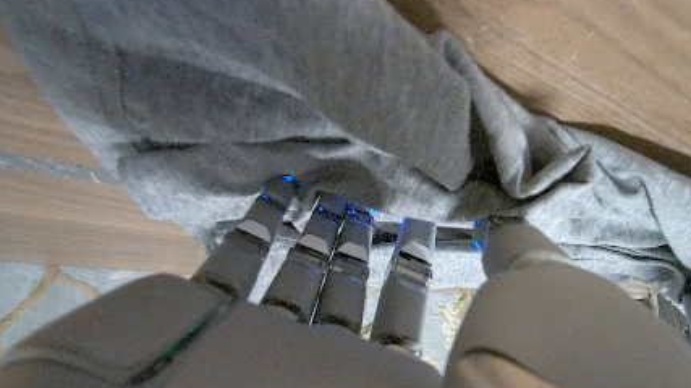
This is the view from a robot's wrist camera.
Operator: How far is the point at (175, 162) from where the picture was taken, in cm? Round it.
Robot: 12
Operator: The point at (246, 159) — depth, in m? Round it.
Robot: 0.12
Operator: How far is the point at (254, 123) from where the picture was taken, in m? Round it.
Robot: 0.11
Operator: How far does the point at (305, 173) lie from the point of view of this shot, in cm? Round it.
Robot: 13
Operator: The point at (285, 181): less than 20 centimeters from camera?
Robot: Yes.
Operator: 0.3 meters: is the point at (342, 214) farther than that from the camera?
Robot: No.
